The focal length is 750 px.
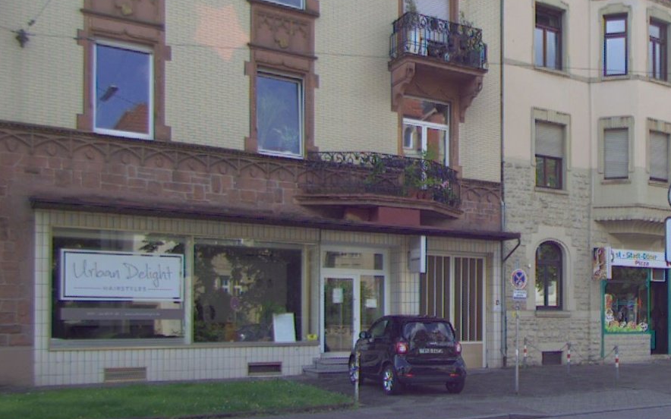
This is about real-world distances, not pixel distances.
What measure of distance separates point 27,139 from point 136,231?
2.75 metres

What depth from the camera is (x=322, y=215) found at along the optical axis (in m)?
17.9

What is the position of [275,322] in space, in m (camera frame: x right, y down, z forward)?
(-1.40, 2.59, 18.31)

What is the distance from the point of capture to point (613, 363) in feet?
65.2

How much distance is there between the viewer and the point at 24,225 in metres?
16.4

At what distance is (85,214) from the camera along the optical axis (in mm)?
16825

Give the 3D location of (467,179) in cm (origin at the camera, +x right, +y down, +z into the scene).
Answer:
(368, -84, 2078)

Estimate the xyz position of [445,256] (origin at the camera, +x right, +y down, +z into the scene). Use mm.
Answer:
(3036, 1215, 20458)

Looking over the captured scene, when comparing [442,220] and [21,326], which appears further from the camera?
[442,220]

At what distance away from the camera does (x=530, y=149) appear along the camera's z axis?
71.8ft

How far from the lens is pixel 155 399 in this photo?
1194 cm

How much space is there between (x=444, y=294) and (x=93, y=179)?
29.5 ft

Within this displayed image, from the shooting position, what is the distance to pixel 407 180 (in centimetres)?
1931

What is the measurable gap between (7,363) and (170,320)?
195 inches

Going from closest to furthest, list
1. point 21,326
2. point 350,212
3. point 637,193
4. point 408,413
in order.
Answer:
point 408,413
point 21,326
point 350,212
point 637,193

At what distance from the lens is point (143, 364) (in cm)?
1683

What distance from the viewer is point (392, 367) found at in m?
14.4

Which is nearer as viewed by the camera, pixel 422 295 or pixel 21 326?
pixel 21 326

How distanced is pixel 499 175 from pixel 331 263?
6.01 m

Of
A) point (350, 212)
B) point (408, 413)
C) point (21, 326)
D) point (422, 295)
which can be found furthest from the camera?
point (422, 295)

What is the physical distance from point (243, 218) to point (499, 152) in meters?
7.67

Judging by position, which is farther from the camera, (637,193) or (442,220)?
(637,193)

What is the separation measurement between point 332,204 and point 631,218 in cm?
957
